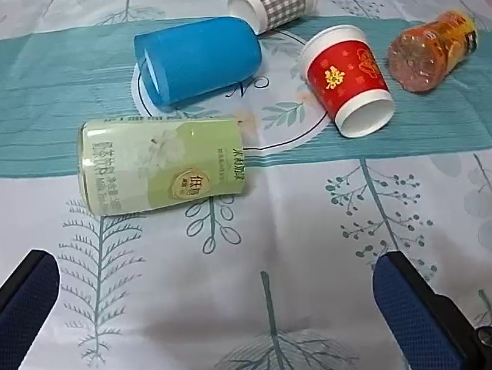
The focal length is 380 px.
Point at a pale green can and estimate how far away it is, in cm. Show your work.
Pixel: (137, 165)
Opposite edges: (79, 168), (243, 160)
Size in the image = √((243 - 79)² + (168 - 160)²) = 164 px
Real size ≈ 10.3 cm
Depth = focal length × real size / size in the image = 380 × 10.3 / 164 = 23.9 cm
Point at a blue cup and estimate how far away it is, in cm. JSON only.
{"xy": [191, 60], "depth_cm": 30.2}
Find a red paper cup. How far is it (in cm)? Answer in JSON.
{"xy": [337, 63], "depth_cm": 29.0}
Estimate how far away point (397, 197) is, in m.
0.270
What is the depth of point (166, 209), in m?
0.268
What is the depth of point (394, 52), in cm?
34.3
